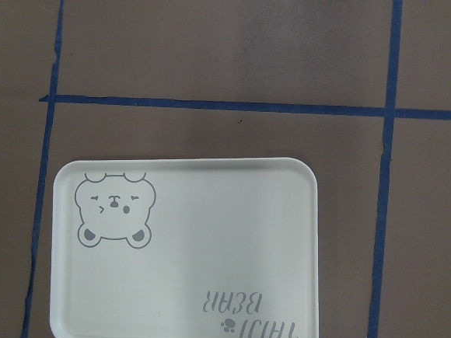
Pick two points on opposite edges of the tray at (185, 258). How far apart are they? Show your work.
Real span: about 31.2 cm
Opposite edges: (52, 262), (316, 262)
Span in the image = 316 - 52 = 264 px
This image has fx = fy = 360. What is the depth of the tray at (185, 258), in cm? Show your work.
Distance from the camera = focal length * real span / span in the image = 360 * 31.2 / 264 = 42.5 cm
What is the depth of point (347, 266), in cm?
38.6
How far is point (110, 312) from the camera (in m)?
0.427
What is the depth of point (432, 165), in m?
0.378
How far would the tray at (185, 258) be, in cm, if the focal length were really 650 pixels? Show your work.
Distance from the camera = focal length * real span / span in the image = 650 * 31.2 / 264 = 76.8 cm
